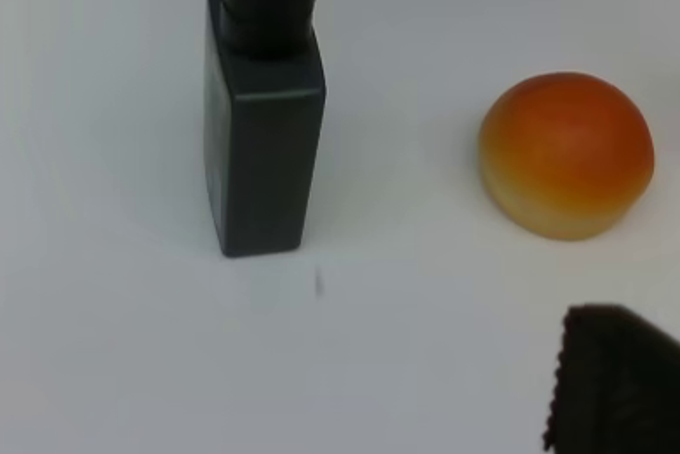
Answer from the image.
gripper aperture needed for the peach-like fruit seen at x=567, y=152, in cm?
Close to 6.5 cm.
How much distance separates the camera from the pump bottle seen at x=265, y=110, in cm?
The depth is 34.2 cm.
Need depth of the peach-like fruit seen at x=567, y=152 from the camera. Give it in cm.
It's about 41.0 cm away.
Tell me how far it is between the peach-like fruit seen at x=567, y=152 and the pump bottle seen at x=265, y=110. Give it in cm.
approx 13.9 cm
